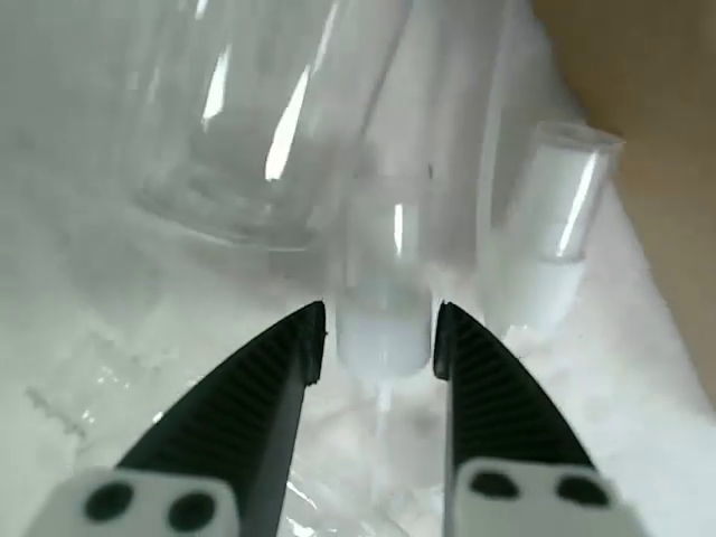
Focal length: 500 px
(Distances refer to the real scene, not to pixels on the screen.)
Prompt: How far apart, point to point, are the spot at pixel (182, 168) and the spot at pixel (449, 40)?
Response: 2.7 inches

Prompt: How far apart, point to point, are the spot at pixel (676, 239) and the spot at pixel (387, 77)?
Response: 3.4 inches

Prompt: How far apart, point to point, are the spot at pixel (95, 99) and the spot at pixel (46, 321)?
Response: 2.3 inches

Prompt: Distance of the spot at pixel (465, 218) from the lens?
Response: 5.2 inches

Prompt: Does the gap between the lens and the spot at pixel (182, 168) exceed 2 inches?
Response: yes

